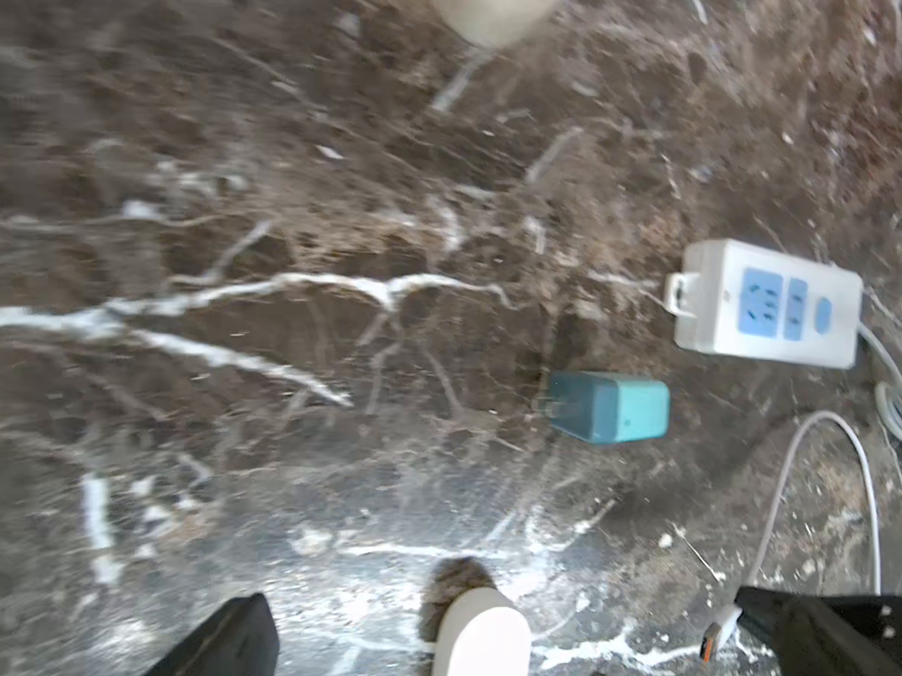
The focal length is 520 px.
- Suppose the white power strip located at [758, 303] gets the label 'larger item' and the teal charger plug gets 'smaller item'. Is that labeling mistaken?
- no
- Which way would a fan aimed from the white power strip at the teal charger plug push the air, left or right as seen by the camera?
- left
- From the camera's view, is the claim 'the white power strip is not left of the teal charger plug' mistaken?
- no
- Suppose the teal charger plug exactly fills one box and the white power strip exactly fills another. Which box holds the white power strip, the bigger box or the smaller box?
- the bigger box
